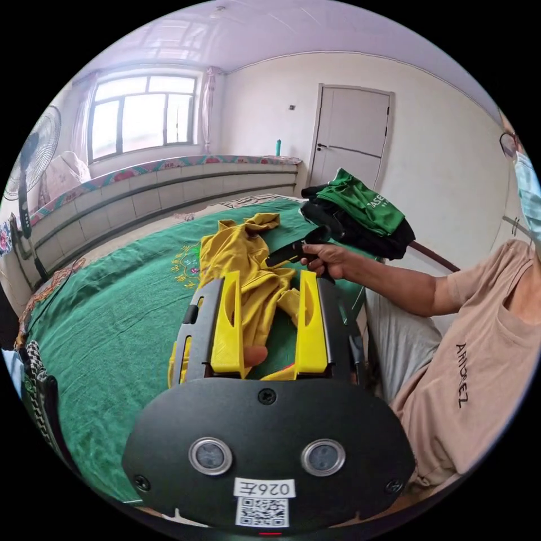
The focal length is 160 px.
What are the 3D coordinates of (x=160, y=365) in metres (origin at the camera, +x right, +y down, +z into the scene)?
(-0.193, 0.155, 0.209)

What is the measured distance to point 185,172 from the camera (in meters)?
1.059

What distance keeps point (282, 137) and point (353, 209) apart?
2.632 meters

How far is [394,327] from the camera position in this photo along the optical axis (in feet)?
0.968

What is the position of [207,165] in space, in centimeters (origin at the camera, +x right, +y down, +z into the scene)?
(-60.0, -100.6, 118.2)

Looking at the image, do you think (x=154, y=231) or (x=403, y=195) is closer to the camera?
(x=154, y=231)

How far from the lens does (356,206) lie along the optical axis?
1.884ft

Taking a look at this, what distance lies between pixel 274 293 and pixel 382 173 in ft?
8.204

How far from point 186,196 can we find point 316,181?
200.9 cm

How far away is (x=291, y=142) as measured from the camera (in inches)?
82.85

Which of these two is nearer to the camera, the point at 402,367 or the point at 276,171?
the point at 402,367

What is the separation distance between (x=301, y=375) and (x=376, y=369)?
18.71 inches

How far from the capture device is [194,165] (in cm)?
108.2

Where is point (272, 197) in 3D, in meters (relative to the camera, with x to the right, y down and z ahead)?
(-0.001, -0.615, 1.163)

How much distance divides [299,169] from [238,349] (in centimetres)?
291.7

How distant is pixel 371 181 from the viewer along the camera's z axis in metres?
1.800

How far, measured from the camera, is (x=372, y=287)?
0.961 feet

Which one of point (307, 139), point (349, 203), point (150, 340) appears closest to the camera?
point (150, 340)

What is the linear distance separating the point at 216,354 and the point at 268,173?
90.68 inches

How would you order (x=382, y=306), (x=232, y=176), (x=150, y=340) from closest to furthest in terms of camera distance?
1. (x=150, y=340)
2. (x=382, y=306)
3. (x=232, y=176)

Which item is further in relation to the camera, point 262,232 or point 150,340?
point 262,232

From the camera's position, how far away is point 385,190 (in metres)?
1.733

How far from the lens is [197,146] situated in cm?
248.7
